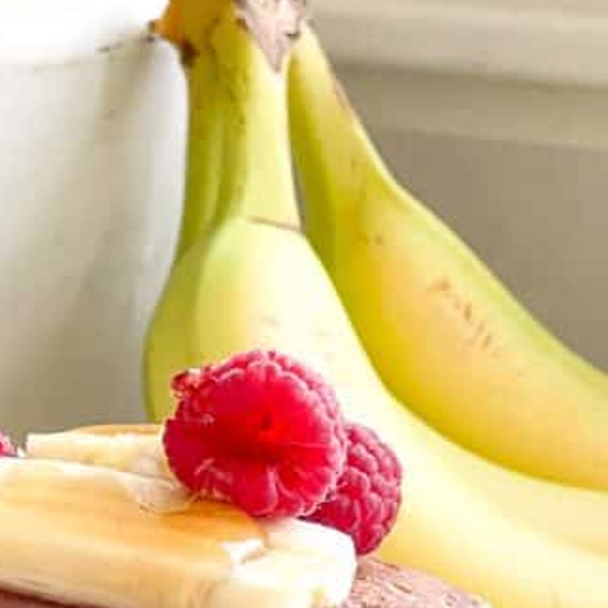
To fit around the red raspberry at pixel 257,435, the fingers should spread 2.2 cm.
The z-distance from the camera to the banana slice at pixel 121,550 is 51.4 cm.
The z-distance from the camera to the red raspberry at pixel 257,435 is 51.8 cm.
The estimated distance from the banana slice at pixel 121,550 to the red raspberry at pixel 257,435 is 2.3 cm.
